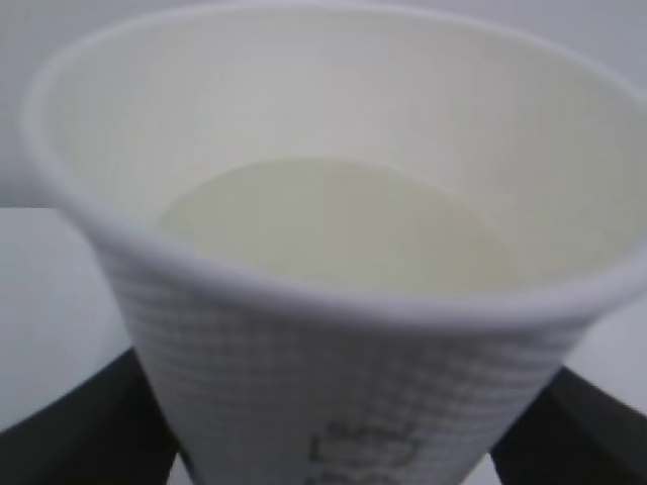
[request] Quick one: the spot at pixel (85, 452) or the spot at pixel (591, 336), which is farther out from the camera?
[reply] spot at pixel (591, 336)
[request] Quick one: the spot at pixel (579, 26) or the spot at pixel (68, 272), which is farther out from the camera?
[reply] spot at pixel (579, 26)
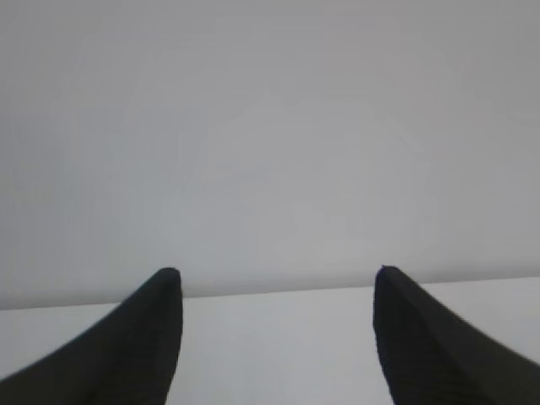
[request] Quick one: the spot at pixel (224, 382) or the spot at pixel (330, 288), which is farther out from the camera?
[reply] spot at pixel (330, 288)
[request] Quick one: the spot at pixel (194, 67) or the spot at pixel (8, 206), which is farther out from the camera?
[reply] spot at pixel (8, 206)
